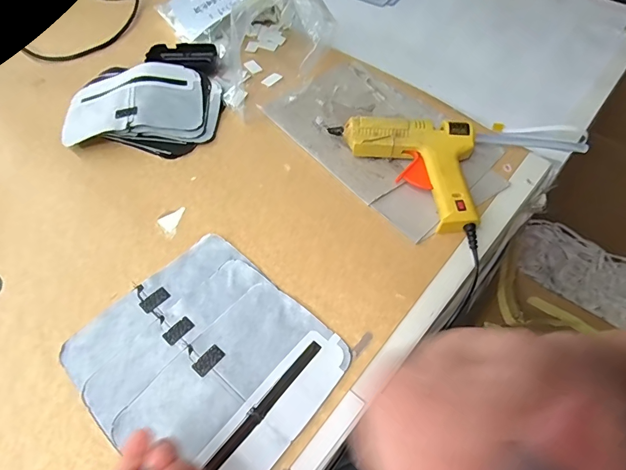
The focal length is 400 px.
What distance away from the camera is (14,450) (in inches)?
13.44

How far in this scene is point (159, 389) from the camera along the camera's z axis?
365 millimetres

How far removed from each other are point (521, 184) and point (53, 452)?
570mm

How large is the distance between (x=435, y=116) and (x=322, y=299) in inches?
12.60

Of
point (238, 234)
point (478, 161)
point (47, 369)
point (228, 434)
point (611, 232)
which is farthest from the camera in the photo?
point (611, 232)

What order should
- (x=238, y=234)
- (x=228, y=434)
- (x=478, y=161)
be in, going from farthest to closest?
(x=478, y=161) → (x=238, y=234) → (x=228, y=434)

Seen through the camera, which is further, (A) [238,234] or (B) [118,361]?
(A) [238,234]

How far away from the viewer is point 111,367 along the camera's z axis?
14.97 inches

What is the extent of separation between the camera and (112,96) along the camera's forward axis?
0.56 meters

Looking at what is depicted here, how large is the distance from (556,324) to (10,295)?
0.68 m

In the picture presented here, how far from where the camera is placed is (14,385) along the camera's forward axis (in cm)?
37.3

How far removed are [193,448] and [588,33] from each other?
101.9cm

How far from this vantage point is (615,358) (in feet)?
0.78

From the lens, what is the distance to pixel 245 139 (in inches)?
22.06

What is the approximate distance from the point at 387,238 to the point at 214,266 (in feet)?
0.65

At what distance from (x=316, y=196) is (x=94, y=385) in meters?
0.31

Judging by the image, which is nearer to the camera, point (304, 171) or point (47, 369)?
point (47, 369)

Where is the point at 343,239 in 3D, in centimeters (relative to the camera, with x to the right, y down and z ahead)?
(3.5, 0.6, 46.5)

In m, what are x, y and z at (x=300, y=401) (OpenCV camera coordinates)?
(-0.011, 0.149, 0.359)

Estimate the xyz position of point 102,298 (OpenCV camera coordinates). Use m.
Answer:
(-0.221, 0.067, 0.422)

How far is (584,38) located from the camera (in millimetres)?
820

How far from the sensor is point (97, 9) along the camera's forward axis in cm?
74.4

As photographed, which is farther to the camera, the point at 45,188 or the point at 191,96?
the point at 191,96
